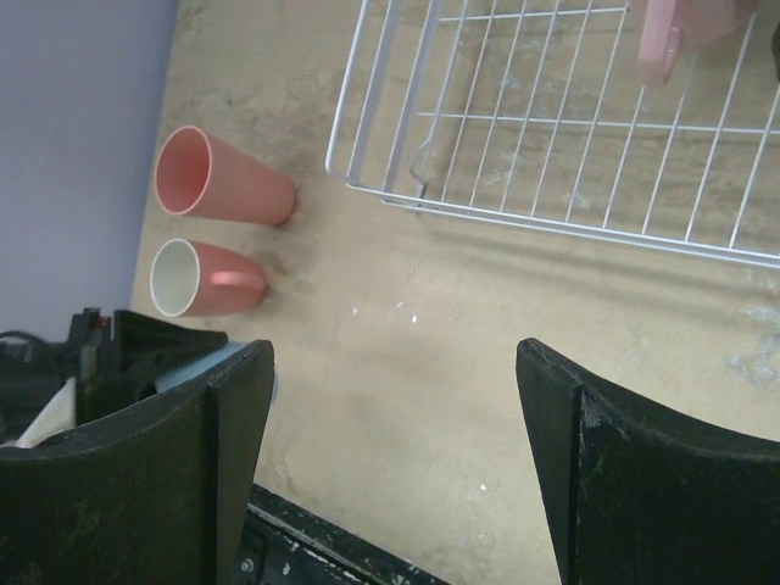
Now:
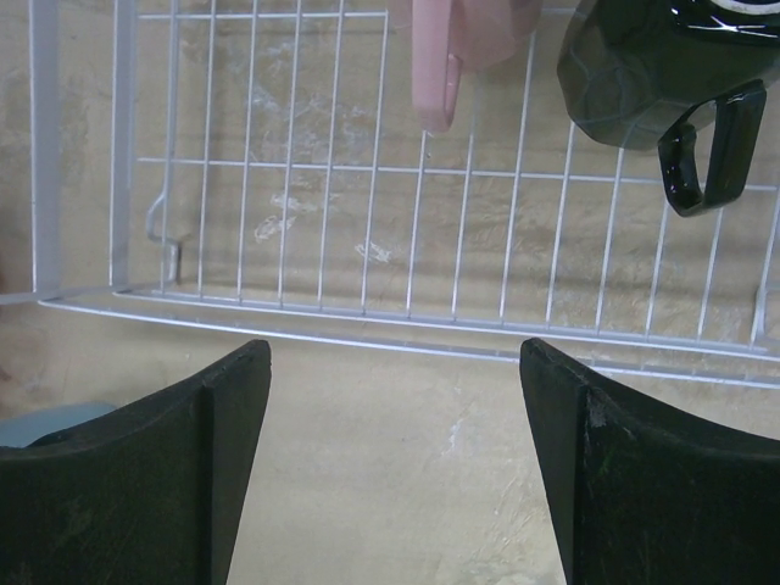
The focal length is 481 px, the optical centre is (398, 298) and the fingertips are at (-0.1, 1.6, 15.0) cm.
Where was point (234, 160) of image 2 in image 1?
[486, 116]
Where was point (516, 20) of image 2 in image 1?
[738, 4]
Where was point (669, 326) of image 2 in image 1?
out of view
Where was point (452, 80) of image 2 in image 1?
[674, 47]
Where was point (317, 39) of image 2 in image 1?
[561, 38]
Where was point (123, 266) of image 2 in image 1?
[391, 185]
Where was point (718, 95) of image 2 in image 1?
out of view
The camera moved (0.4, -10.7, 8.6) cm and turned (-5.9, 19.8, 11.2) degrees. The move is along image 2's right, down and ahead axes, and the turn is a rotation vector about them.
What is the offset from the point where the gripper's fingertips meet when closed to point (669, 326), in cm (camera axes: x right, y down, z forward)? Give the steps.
Same point in image 1: out of view, so can't triangulate
Depth by eye ~ 29.5 cm
Right of the camera ~ 16.9 cm
Down from the camera ~ 1.7 cm
Offset = (right, down, depth) - fingertips = (16.9, 1.7, 29.5) - (-0.1, 1.6, 15.0) = (17.0, 0.1, 14.5) cm
Between the fingers? no
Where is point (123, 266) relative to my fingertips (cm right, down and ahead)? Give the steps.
Same point in image 1: (391, 185)
Lens distortion: small
Corrected for the turn = (391, 185) rotated by (5.9, -19.8, -11.2) degrees = (184, 141)
Shift in y = 141 - 266 = -125 px
Pixels from centre = 141 - 298 = -157 px
Depth = (focal length * move down - pixels from centre * move ahead) / shift = (481 * (-10.7) - (-157) * 8.6) / (-125) = (-5146.7 - (-1350.2)) / (-125) = -3796.5 / (-125) = 30.4 cm
Right of the camera ~ -17.6 cm
Down from the camera ~ -2.1 cm
Offset = (right, down, depth) - fingertips = (-17.6, -2.1, 30.4) - (-0.1, 1.6, 15.0) = (-17.5, -3.7, 15.4) cm
Between the fingers? no
